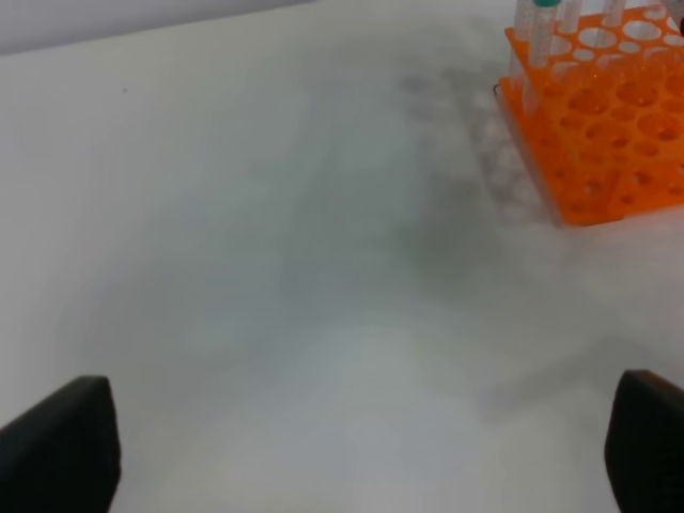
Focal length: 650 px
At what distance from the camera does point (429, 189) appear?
19.7in
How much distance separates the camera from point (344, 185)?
20.1in
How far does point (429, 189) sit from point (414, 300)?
4.1in
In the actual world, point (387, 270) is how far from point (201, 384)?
5.7in
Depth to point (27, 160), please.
22.0in
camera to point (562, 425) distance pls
14.7in
